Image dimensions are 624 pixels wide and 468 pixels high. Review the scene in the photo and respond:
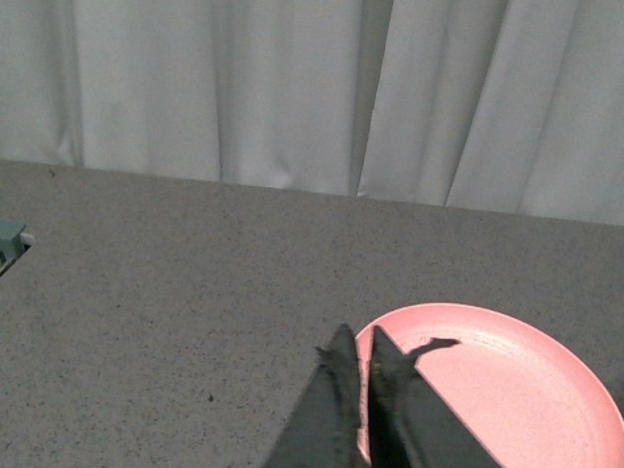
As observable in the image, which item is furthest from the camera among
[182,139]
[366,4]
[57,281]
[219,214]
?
[182,139]

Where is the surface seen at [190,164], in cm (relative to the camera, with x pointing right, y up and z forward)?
(-17.7, 10.1, 76.6)

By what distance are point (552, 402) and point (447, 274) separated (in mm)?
197

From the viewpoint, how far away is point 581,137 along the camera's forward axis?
68.8 centimetres

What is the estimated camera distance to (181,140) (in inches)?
29.47

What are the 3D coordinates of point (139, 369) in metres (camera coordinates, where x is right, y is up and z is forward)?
(-0.152, -0.120, 0.458)

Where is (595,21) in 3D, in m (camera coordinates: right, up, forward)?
(0.330, 0.247, 0.617)

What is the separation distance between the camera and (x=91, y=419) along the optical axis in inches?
16.19

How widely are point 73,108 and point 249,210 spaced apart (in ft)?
0.988

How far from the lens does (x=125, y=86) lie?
714 mm

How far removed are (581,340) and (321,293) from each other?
27.0 cm

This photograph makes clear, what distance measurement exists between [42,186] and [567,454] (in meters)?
0.700

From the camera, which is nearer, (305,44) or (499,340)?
(499,340)

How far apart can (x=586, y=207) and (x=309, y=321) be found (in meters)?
0.457

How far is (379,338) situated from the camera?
0.328 ft

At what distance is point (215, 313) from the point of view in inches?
20.86

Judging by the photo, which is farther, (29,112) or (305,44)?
(29,112)

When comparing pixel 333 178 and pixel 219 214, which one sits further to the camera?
pixel 333 178

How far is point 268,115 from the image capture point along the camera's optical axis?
0.718 m

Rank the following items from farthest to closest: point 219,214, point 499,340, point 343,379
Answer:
point 219,214 > point 499,340 > point 343,379

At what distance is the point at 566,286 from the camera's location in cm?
61.3

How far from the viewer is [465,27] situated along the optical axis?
0.636 m

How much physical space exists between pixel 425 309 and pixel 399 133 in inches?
11.03
